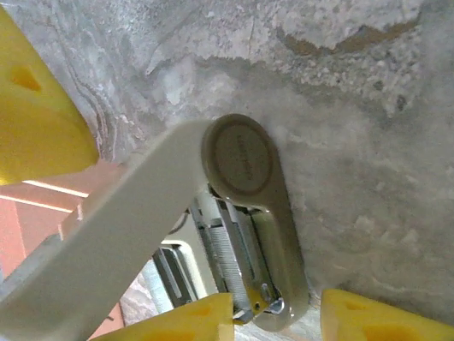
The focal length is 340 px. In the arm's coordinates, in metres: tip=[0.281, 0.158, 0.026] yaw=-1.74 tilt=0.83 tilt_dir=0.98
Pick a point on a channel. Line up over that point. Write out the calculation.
Channel: at (229, 248)
Spot straight below the gripper: (278, 307)
Offset right in the image ≈ -0.008 m
Offset up in the image ≈ 0.018 m
Image right, in the arm's axes = (cos(yaw), sin(yaw)) = (cos(-1.74), sin(-1.74)) = (-0.168, -0.986)
Image up, in the arm's axes = (-sin(yaw), cos(yaw)) = (0.986, -0.168)
Move = offset right * image right + offset up * image up = -0.008 * (-0.168, -0.986) + 0.018 * (0.986, -0.168) = (0.019, 0.005) m
Target = tip + move = (0.281, 0.158) + (0.019, 0.005) = (0.300, 0.163) m
Distance to move = sqrt(0.019^2 + 0.005^2) = 0.01965 m
Lined up before moving (within 0.02 m)? 0.01965 < 0.02, so yes
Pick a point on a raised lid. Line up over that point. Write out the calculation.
Raised lid: at (128, 215)
Spot straight below the gripper: (278, 307)
Offset right in the image ≈ -0.012 m
Offset up in the image ≈ 0.030 m
Image right, in the arm's axes = (cos(yaw), sin(yaw)) = (cos(-1.74), sin(-1.74)) = (-0.168, -0.986)
Image up, in the arm's axes = (-sin(yaw), cos(yaw)) = (0.986, -0.168)
Move = offset right * image right + offset up * image up = -0.012 * (-0.168, -0.986) + 0.030 * (0.986, -0.168) = (0.032, 0.007) m
Target = tip + move = (0.281, 0.158) + (0.032, 0.007) = (0.313, 0.165) m
Distance to move = sqrt(0.032^2 + 0.007^2) = 0.033 m
Lined up before moving (within 0.02 m)? 0.033 >= 0.02, so no
